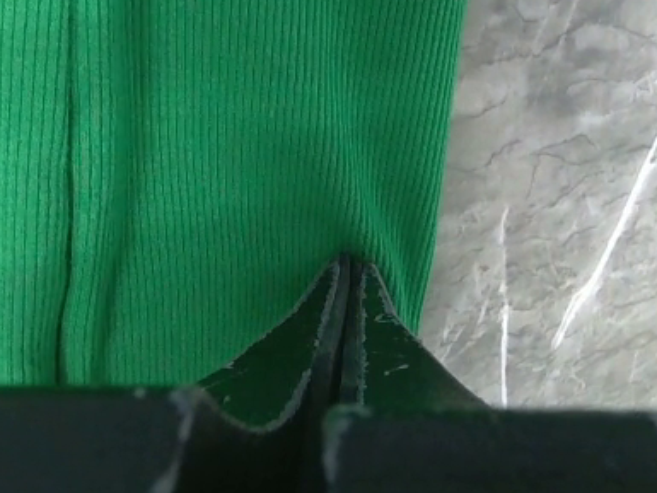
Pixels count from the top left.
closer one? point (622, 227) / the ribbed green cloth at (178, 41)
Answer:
ribbed green cloth at (178, 41)
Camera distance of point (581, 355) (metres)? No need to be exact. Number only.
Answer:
0.19
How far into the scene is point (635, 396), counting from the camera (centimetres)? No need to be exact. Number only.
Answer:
21
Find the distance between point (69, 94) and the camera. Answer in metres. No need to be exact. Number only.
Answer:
0.13
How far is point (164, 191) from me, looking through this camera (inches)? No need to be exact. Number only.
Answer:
5
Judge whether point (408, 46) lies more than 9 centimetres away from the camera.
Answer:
Yes
